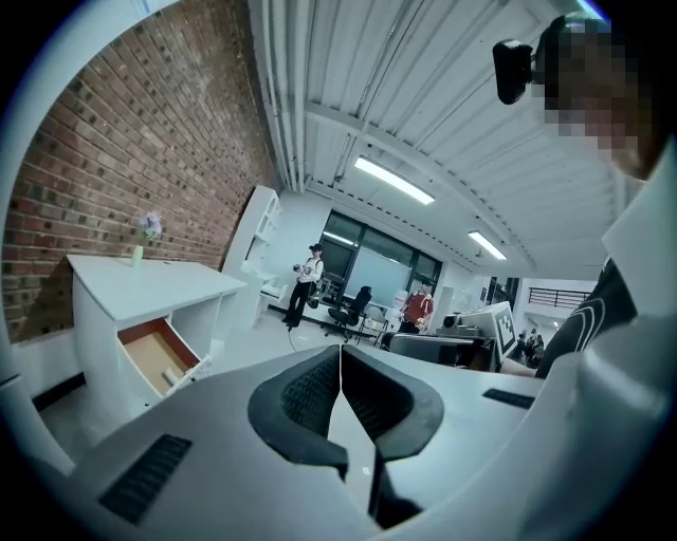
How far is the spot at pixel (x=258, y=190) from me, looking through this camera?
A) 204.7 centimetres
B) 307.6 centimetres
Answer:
A
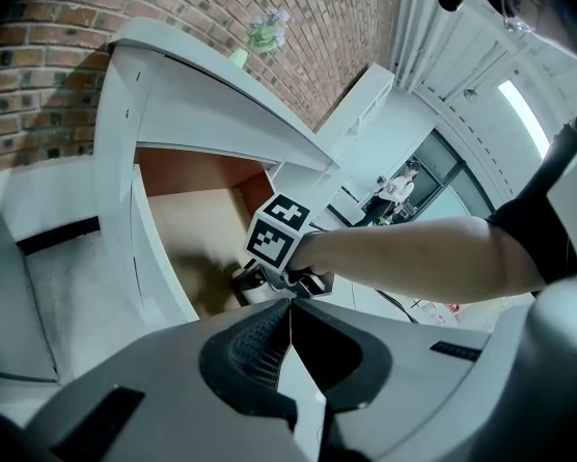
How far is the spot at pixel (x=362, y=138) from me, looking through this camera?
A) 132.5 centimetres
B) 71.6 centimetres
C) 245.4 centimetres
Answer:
C
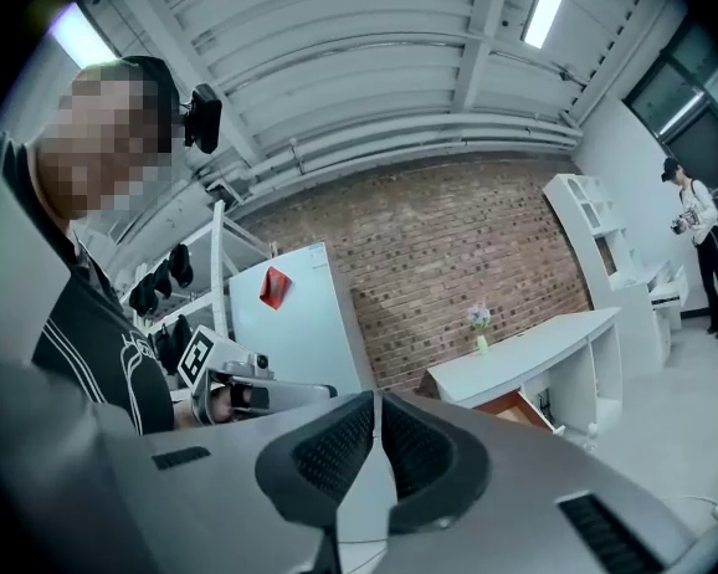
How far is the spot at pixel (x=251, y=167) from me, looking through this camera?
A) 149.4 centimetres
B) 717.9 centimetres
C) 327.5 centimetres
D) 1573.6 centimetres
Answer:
A
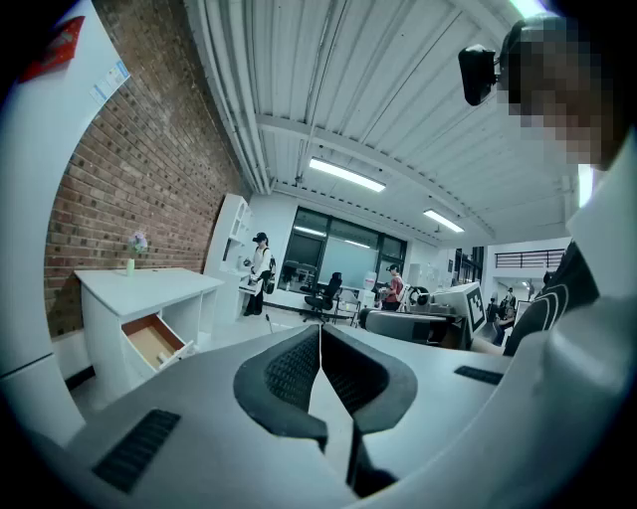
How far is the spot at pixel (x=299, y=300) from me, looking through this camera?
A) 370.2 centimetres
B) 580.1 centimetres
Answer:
A
